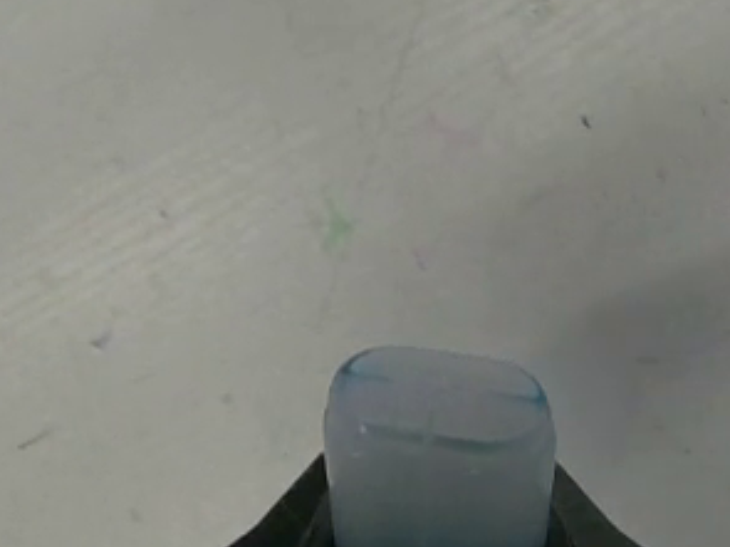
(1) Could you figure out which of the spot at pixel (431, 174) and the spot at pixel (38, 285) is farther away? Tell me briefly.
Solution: the spot at pixel (38, 285)
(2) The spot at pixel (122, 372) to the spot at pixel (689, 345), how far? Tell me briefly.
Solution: About 0.124 m.
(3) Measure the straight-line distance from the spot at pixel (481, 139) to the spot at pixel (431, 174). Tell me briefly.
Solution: About 0.012 m.
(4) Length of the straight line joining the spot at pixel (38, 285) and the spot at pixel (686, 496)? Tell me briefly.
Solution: Estimated: 0.148 m.
